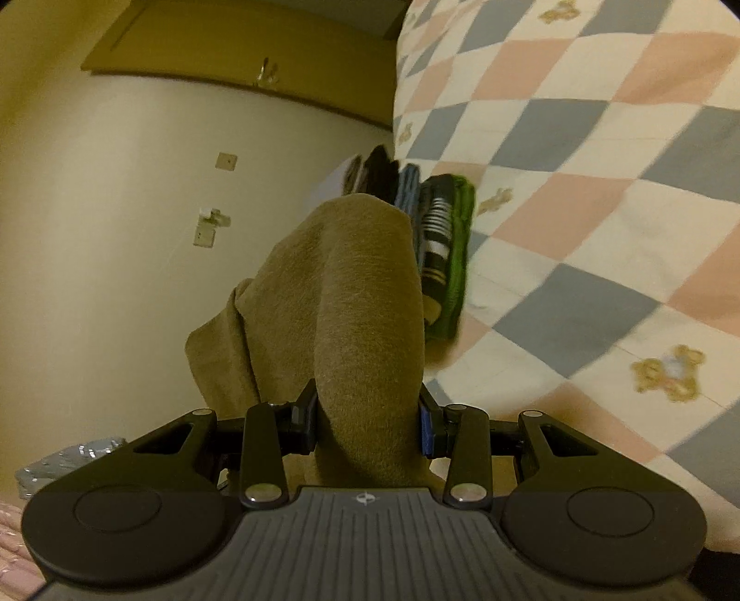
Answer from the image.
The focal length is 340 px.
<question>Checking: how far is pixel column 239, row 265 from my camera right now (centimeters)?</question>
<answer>138.7 cm, roughly.</answer>
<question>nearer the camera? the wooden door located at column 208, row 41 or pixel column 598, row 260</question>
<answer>Pixel column 598, row 260 is closest.</answer>
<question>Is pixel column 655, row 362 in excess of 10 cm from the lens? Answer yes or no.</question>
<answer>Yes.</answer>
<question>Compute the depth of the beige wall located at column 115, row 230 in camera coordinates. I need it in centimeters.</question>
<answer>116.7 cm or so.</answer>
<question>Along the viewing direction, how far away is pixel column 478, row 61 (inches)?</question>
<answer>Maybe 19.3 in.</answer>
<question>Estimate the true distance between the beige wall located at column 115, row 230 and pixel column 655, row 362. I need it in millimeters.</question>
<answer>I'd say 1685 mm.</answer>
